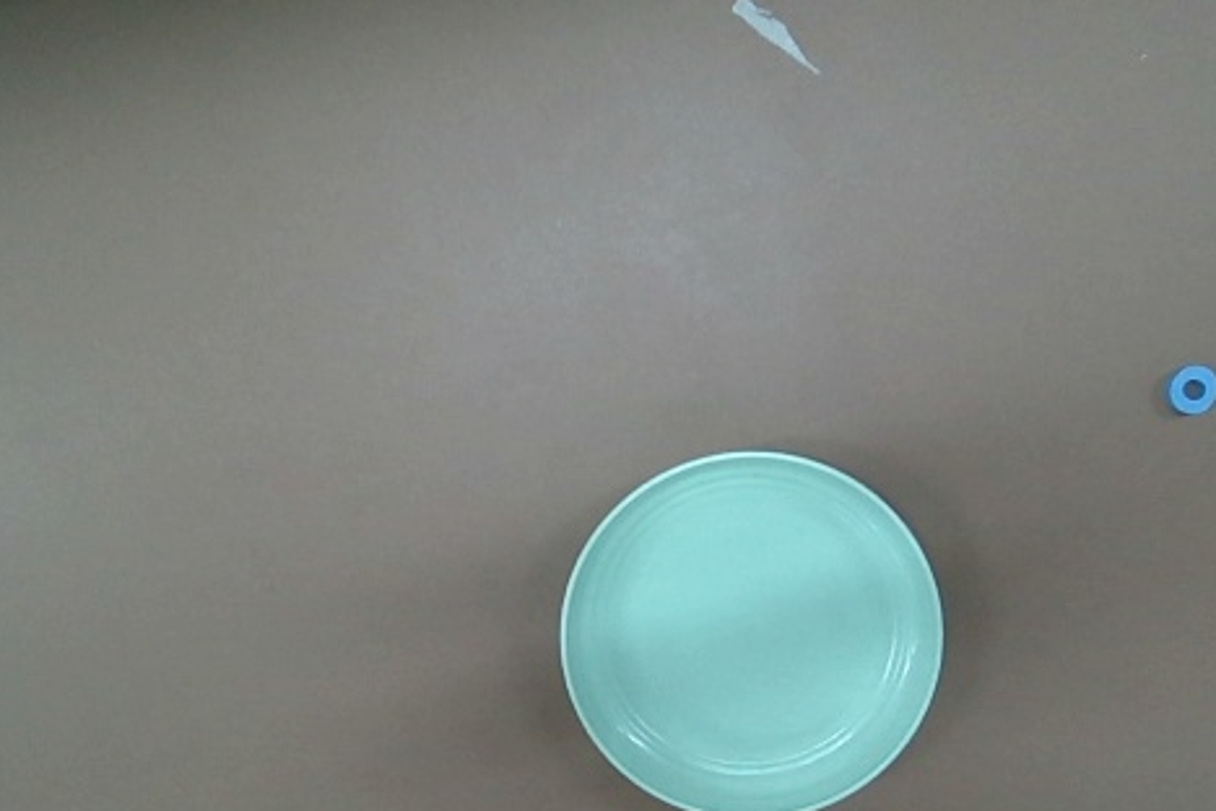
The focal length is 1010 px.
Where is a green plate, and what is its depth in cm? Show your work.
Location: (749, 606)
Edge pixels: (562, 636), (941, 636)
Apparent size = 941 - 562 = 379 px
True size ≈ 19.7 cm
Depth = focal length * true size / apparent size = 1010 * 19.7 / 379 = 52.5 cm
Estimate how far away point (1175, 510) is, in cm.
53.1
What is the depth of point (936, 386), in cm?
52.7
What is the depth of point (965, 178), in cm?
51.2
